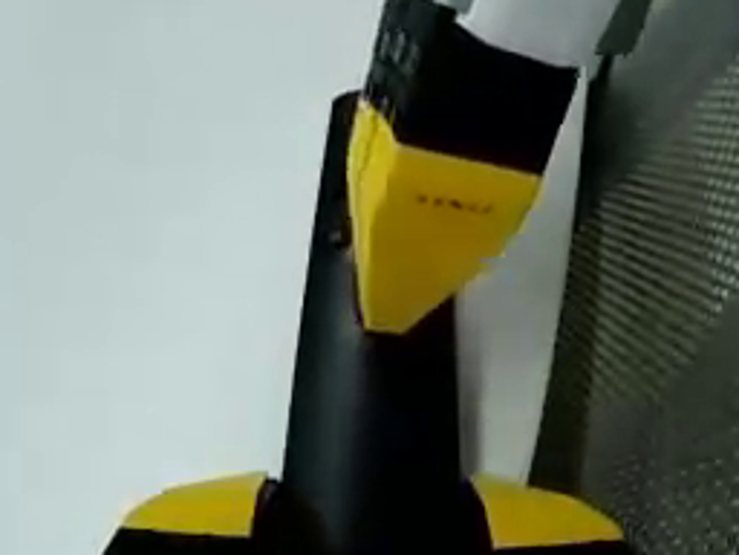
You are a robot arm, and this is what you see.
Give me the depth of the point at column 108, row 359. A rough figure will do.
roughly 0.16 meters

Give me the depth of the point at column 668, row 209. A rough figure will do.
roughly 0.17 meters

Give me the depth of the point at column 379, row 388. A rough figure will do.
roughly 0.12 meters

